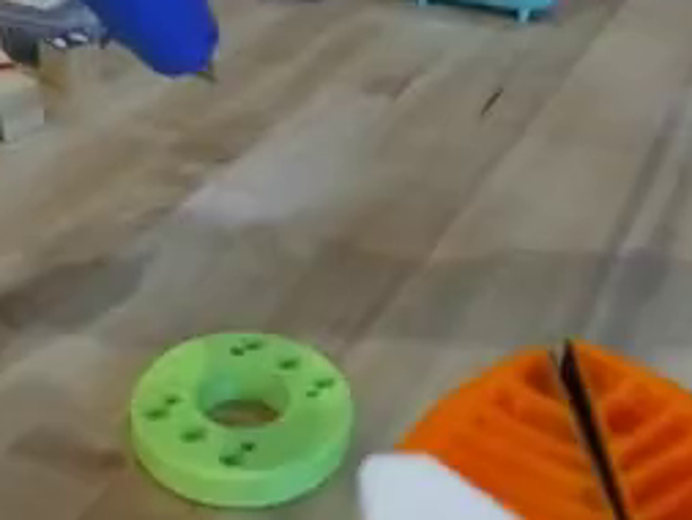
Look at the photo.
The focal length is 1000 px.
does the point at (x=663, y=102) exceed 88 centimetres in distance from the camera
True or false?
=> False
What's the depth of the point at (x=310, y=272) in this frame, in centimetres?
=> 50.5 centimetres
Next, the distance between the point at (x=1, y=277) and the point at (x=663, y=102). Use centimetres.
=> 46.3 centimetres
